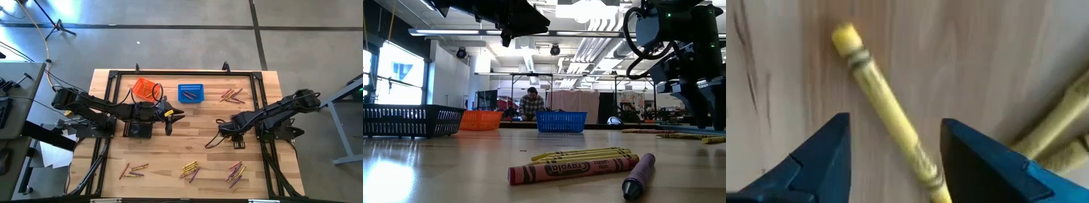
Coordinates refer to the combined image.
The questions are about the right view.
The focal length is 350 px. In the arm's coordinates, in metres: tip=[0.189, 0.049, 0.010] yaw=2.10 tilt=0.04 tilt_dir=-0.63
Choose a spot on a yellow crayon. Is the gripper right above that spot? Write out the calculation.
Yellow crayon: at (883, 102)
Where the gripper would land: (903, 101)
Gap right in the picture ≈ -0.008 m
Gap up in the picture ≈ 0.001 m
Picture right, in the arm's axes = (cos(yaw), sin(yaw)) = (cos(2.10), sin(2.10)) = (-0.505, 0.863)
Picture up, in the arm's axes = (-sin(yaw), cos(yaw)) = (-0.863, -0.505)
Move = gap right × picture right + gap up × picture up = -0.008 × (-0.505, 0.863) + 0.001 × (-0.863, -0.505) = (0.003, -0.007) m
Goal = tip + move = (0.189, 0.049) + (0.003, -0.007) = (0.192, 0.042) m
Length of the move = √(0.003² + (-0.007)²) = 0.008 m
Lined up (within 0.02 m)? 0.008 < 0.02, so yes
